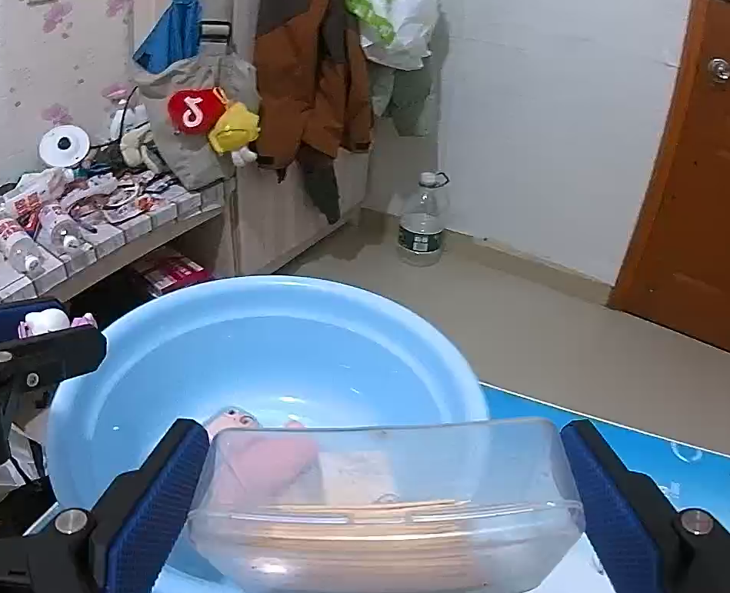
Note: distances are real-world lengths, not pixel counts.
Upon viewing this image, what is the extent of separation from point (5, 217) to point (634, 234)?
1755 mm

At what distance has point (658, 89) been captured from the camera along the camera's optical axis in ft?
3.66

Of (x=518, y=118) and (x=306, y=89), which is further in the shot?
(x=518, y=118)

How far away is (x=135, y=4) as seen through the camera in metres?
1.02

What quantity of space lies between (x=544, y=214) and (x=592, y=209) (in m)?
0.17

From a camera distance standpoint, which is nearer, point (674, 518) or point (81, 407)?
point (674, 518)

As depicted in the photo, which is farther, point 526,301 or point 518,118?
point 526,301

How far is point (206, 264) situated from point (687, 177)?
1.46 meters

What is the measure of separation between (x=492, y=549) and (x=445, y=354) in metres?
0.21

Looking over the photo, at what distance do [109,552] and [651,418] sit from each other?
4.481ft

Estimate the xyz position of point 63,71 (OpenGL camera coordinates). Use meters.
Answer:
(-0.803, 0.588, -0.951)

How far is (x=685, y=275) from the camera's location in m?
1.32

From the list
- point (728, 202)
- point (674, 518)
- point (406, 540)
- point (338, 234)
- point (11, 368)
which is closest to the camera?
point (674, 518)

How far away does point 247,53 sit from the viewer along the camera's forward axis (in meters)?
0.94

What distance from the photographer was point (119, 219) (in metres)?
0.90

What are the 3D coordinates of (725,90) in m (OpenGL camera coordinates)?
(1.060, 0.609, -0.986)

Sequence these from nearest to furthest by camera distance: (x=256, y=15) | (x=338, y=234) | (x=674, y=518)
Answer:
(x=674, y=518) < (x=256, y=15) < (x=338, y=234)

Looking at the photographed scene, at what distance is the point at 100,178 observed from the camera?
97.2cm

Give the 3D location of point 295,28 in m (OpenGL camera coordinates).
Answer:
(-0.153, 0.568, -0.879)

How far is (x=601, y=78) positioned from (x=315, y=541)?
150.6 centimetres

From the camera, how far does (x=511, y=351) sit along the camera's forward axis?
131.9 cm

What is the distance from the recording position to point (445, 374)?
29.7cm

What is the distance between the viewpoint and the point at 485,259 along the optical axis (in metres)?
1.69
